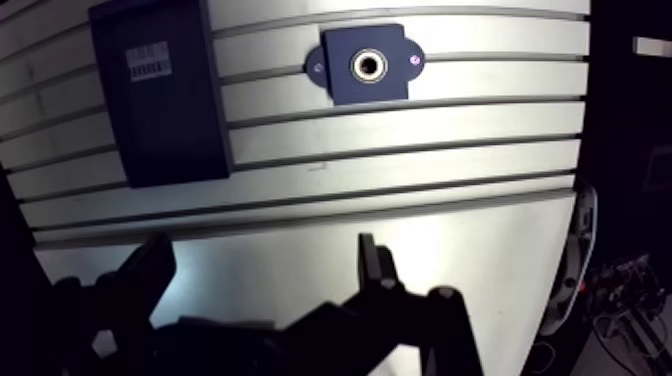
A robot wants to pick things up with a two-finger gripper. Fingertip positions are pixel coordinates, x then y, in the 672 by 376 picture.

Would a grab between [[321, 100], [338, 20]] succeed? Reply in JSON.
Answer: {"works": true}

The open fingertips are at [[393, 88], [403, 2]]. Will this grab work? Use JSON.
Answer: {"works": false, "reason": "finger_hits_object"}

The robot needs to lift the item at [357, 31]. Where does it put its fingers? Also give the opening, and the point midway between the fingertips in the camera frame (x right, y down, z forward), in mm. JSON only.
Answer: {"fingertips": [[350, 19], [359, 105]], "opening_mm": 90, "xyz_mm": [23, -134, 363]}

